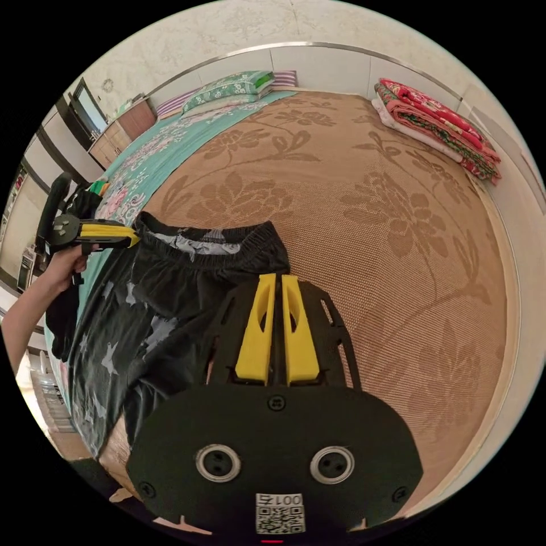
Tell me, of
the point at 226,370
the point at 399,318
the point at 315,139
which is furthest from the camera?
the point at 315,139

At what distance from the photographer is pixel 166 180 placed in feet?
0.965

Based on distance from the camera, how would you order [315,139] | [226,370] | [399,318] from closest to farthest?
[226,370]
[399,318]
[315,139]

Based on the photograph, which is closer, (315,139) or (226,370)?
(226,370)

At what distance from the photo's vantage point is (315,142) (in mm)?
265

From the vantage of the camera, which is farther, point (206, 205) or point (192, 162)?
point (192, 162)

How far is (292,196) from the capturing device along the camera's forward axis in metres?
0.219

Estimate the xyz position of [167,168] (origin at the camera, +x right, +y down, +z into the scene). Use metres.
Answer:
(-0.288, -0.296, 0.315)

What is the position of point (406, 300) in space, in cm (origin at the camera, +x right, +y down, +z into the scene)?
(15.7, 2.7, 14.9)

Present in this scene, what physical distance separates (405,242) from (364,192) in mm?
95

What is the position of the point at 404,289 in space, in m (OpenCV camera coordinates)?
(0.156, 0.014, 0.152)

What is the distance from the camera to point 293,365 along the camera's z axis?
0.062 m

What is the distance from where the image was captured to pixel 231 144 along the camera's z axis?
30.8cm

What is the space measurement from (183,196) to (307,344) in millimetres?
334

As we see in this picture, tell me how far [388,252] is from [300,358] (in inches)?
6.99

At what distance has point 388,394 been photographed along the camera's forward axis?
4.85 inches

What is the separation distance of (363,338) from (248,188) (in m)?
0.269

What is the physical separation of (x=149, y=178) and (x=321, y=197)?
1.493 feet

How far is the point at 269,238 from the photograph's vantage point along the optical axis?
6.84 inches

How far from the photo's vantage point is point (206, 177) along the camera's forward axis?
0.271 metres

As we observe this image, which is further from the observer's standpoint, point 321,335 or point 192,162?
point 192,162

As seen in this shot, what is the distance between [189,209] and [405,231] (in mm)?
347

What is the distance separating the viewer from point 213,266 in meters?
0.182
